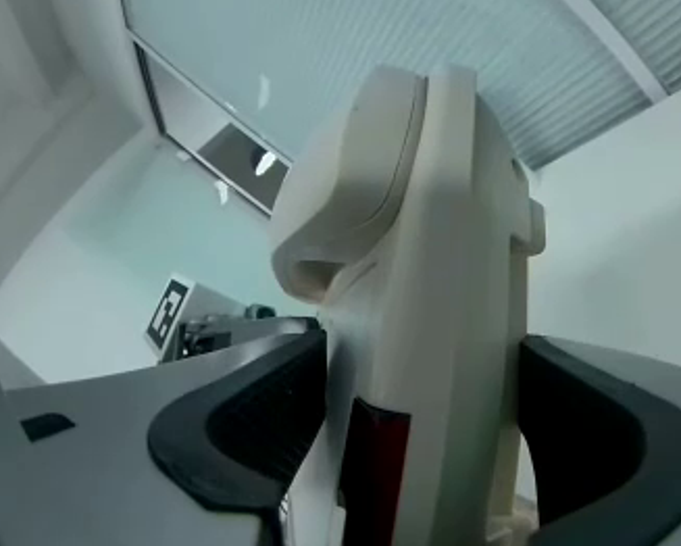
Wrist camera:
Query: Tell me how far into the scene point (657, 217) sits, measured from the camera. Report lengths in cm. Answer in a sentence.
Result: Point (657, 217) sits 25.4cm from the camera.
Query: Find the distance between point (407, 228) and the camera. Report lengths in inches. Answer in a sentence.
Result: From the viewpoint of this photo, point (407, 228) is 3.2in away.
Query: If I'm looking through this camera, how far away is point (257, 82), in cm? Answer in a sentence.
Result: Measured from the camera, point (257, 82) is 90.3cm away.
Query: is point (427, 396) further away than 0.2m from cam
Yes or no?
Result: No
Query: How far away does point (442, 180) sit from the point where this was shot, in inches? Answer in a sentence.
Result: The camera sees point (442, 180) at a depth of 3.1in.
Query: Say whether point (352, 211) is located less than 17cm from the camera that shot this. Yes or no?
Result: Yes
